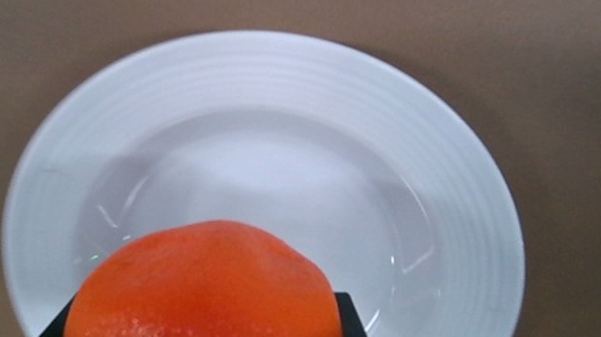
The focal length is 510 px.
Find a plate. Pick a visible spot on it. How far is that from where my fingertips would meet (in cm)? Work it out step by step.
Where the fingertips would meet: pixel (213, 330), depth ≈ 16.4 cm
Plate: pixel (298, 137), depth ≈ 21.1 cm
Ahead = object depth - fingertip depth = 21.1 - 16.4 = 4.7 cm
Right of the fingertips ≈ 3.2 cm
Down from the fingertips ≈ -6.2 cm
Distance = sqrt(ahead^2 + right^2 + down^2) = sqrt(4.7^2 + 3.2^2 + (-6.2)^2) = 8.4 cm
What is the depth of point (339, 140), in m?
0.206
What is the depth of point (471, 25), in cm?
20.4
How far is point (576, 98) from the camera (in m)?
0.209
